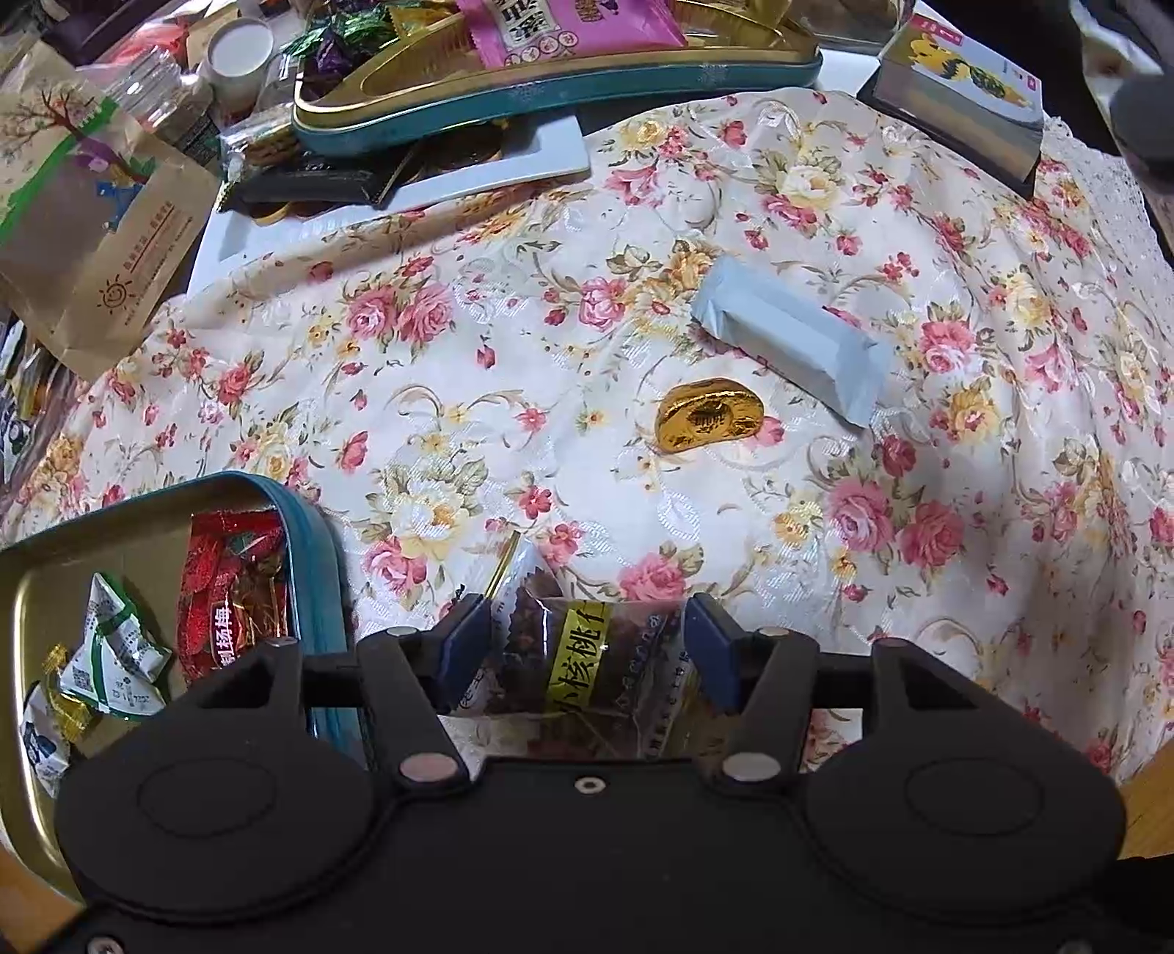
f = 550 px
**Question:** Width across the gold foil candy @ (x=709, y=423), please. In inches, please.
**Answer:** Around 0.9 in.

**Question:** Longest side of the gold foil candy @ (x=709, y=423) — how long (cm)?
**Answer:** Around 3.7 cm.

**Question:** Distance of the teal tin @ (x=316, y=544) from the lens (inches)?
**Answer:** Around 6.8 in.

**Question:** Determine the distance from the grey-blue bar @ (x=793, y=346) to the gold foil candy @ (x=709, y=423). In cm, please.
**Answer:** Around 4.1 cm.

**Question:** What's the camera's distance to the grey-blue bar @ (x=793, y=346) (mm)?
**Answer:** Around 179 mm.

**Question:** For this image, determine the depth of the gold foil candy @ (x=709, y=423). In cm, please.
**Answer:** Around 18.2 cm.

